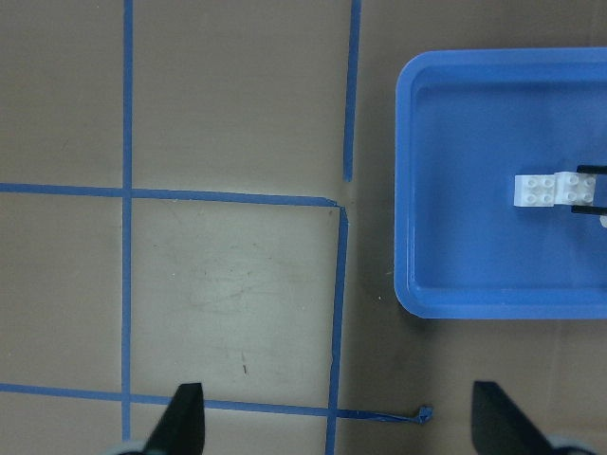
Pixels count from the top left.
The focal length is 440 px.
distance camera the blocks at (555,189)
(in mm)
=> The camera is 442 mm from the blocks at (555,189).
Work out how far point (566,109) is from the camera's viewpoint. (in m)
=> Maybe 0.451 m.
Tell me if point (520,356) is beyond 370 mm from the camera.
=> Yep.
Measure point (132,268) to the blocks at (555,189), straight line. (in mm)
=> roughly 459 mm
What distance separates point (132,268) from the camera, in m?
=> About 0.499 m.
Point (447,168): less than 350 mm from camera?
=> Nope.
